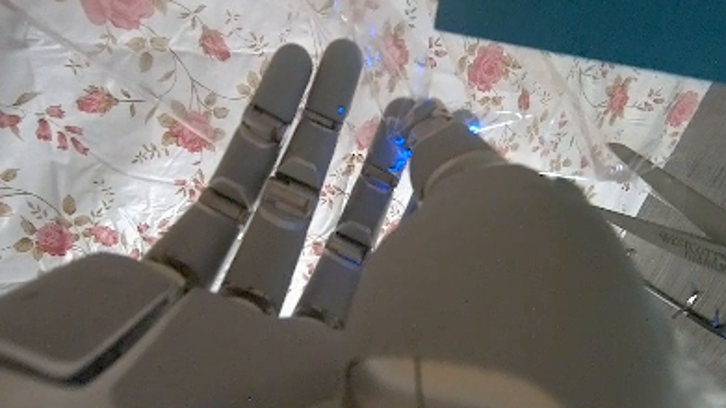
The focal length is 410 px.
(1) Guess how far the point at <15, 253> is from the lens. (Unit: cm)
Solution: That's 58cm.
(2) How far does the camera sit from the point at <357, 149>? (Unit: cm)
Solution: Depth: 74cm.
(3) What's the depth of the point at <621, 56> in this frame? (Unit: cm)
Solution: The point at <621, 56> sits about 10cm away.
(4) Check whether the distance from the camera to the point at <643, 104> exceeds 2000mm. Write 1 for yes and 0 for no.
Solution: 0
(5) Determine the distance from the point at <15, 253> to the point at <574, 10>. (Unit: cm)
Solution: I'd say 74cm.
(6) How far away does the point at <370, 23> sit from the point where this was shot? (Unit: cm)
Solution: About 65cm from the camera.
